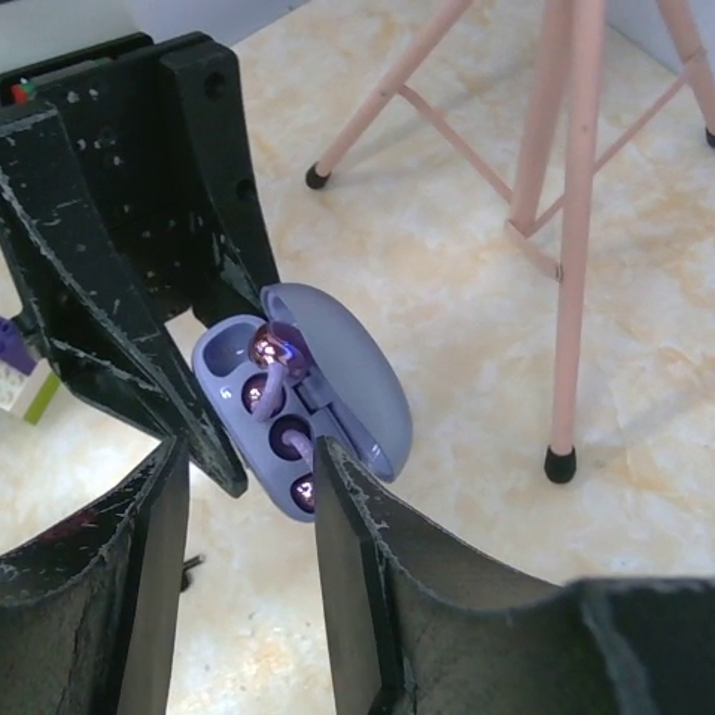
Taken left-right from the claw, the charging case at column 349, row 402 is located 0.025 metres to the right.
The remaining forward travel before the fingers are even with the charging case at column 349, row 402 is 0.018 metres.
